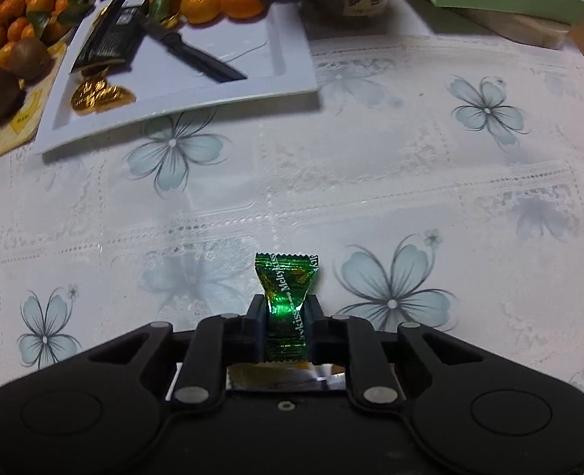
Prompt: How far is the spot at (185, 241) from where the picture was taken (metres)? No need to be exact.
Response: ~0.20 m

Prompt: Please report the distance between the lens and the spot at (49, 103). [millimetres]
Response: ~220 mm

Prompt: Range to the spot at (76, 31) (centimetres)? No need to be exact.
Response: ~25 cm

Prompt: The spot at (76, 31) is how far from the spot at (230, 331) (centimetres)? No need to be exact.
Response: ~38 cm

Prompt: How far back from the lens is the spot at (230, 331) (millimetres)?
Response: ~98 mm

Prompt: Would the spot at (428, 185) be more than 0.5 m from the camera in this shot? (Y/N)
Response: N

